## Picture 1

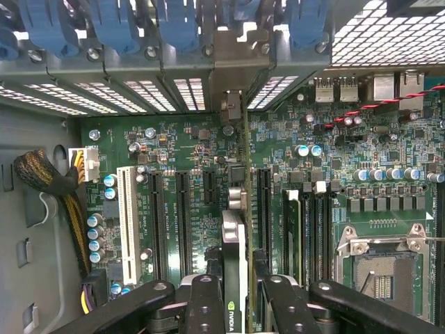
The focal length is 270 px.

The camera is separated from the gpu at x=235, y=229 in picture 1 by 0.137 m.
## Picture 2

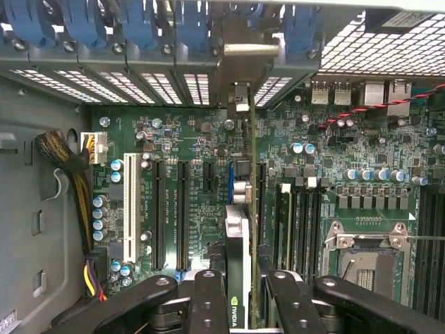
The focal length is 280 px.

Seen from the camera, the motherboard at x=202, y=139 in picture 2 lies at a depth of 0.226 m.
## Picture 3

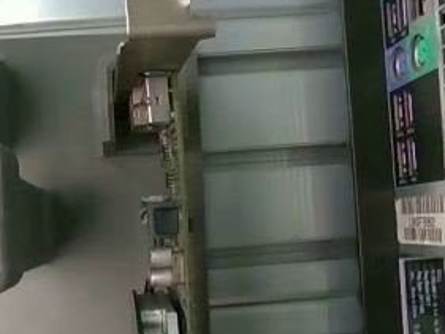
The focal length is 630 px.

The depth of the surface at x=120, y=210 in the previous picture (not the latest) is 0.225 m.
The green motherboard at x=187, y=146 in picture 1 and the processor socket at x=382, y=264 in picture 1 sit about 0.179 m from each other.
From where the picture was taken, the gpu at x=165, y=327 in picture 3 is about 0.174 m away.
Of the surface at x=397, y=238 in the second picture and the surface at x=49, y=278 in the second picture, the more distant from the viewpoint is the surface at x=397, y=238 in the second picture.
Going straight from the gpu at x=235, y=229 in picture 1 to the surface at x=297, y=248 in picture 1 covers 0.090 m.
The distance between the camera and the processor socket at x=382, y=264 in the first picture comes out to 0.215 m.
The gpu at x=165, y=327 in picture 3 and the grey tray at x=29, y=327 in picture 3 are 0.090 m apart.
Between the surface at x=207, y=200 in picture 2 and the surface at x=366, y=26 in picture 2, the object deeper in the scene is the surface at x=207, y=200 in picture 2.
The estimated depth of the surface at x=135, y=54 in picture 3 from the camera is 0.149 m.
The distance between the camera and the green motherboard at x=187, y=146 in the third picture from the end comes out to 0.207 m.
